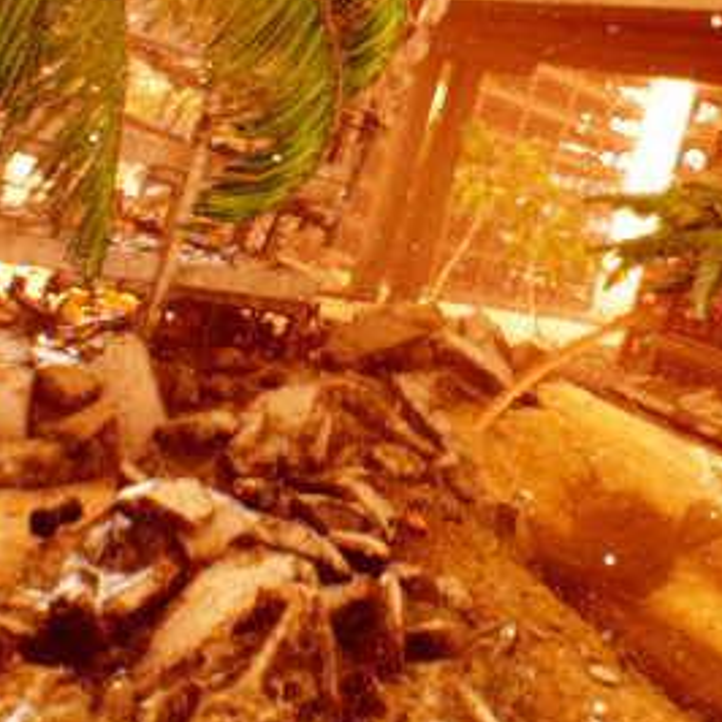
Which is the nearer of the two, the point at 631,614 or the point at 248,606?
the point at 248,606

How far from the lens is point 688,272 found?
73.4 feet

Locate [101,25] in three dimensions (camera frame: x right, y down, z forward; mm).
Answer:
(-1731, -2237, 5487)

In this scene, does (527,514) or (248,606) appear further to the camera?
(527,514)

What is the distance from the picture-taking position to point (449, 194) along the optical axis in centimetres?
4540

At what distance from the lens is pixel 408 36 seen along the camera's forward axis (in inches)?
1025

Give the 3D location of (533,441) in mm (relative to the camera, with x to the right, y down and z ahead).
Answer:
(5662, 2324, 29467)

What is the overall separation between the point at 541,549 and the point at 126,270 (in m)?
13.5

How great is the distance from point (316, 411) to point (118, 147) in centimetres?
1613

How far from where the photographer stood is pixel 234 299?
25000 millimetres

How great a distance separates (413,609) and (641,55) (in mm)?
28745

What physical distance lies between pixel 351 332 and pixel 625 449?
11.3 metres

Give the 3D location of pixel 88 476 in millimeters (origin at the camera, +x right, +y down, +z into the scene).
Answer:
(-5795, 2222, 19667)

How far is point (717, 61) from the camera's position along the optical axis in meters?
33.1

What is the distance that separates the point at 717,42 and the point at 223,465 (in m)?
23.6

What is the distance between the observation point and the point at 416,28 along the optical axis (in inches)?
1015

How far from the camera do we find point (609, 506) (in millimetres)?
29946

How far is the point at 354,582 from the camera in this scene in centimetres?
1488

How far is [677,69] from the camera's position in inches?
1483

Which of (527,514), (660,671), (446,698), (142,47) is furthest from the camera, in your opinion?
(527,514)

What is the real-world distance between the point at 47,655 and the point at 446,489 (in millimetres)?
10740

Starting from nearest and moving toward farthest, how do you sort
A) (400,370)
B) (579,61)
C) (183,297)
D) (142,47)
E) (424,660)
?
(424,660) < (142,47) < (183,297) < (400,370) < (579,61)
